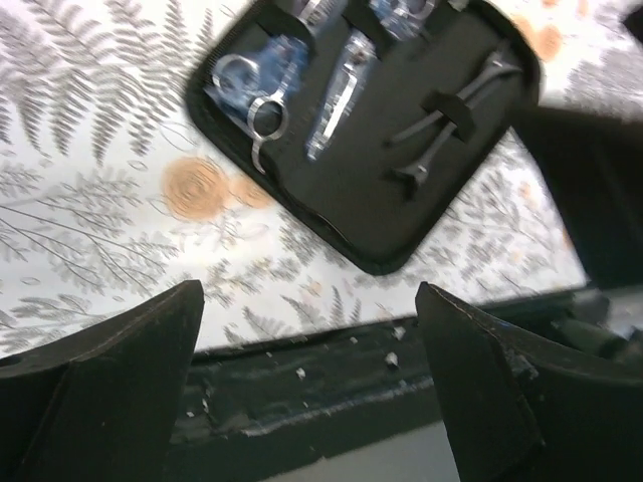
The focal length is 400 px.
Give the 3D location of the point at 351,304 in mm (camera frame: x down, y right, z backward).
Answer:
(49, 31, -324)

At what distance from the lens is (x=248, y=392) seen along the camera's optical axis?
1.008 feet

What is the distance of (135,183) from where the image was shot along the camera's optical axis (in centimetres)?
23.4

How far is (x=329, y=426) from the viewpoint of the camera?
0.346 m

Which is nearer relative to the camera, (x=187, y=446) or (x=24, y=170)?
(x=24, y=170)

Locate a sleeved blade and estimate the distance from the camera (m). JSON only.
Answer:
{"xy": [337, 91], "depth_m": 0.270}

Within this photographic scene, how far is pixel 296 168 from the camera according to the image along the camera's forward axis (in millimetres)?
268

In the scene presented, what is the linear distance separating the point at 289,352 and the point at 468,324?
0.752 feet

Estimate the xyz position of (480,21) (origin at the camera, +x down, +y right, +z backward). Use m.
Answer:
(-0.170, 0.127, -0.296)

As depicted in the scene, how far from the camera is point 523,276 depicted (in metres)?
0.410

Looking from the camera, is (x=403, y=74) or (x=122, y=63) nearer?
(x=122, y=63)

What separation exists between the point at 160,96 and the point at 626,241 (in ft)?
0.769

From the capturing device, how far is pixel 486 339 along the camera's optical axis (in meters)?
0.093

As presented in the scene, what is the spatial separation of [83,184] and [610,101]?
0.482 meters

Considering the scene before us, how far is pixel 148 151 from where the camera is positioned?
0.762 feet

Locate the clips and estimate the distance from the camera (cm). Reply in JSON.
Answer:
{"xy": [454, 110], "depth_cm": 28.7}

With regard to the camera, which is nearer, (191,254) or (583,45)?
(191,254)

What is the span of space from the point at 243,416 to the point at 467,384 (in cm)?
24.6

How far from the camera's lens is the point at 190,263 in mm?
260
